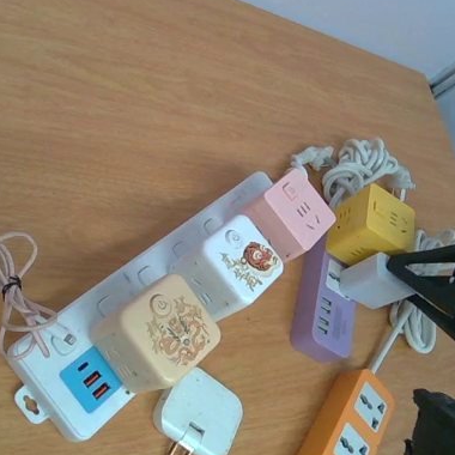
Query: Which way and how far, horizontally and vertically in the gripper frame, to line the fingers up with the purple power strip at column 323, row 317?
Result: 127 mm right, 177 mm down
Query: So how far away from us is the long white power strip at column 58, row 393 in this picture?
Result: 300 mm
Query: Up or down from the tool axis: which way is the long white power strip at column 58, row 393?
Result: down
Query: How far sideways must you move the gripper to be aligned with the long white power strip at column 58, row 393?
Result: 83 mm left
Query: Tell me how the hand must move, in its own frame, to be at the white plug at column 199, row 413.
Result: 9 mm right, 196 mm down, 197 mm forward
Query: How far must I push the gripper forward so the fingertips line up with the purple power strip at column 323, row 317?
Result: 301 mm
